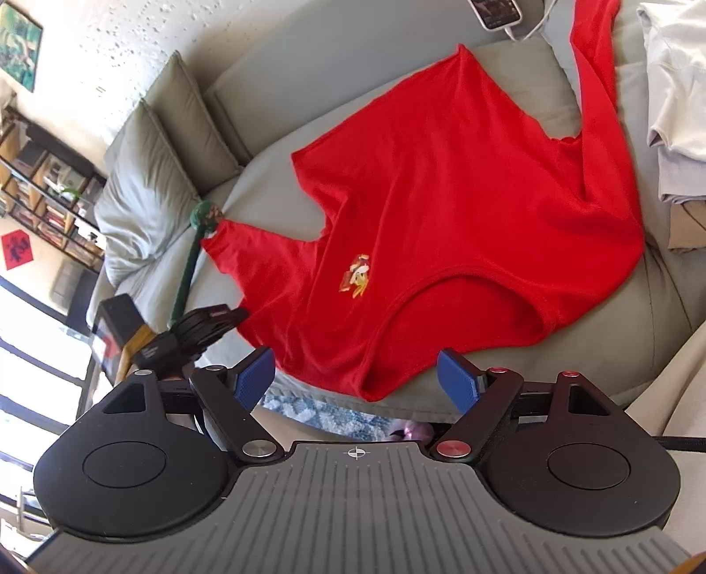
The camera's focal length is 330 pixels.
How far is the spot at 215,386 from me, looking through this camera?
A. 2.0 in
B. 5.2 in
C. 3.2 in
C
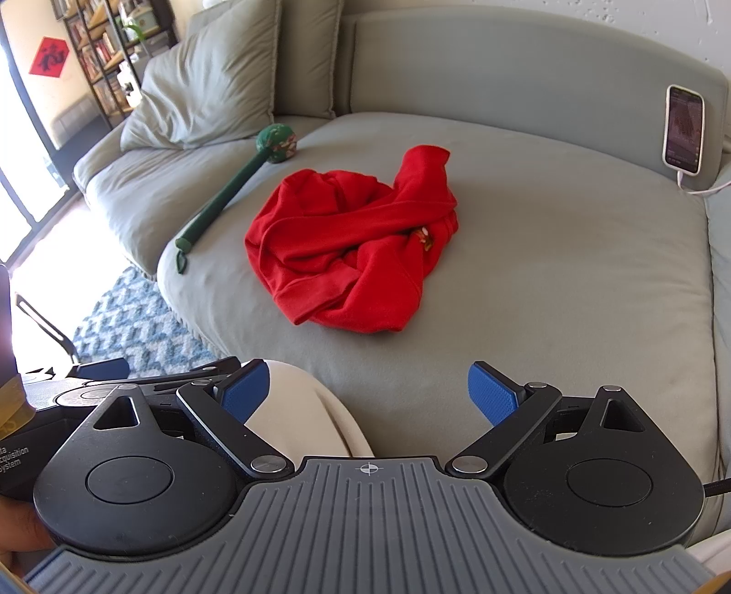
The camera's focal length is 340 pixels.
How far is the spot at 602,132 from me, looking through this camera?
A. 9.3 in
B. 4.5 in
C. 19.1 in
C
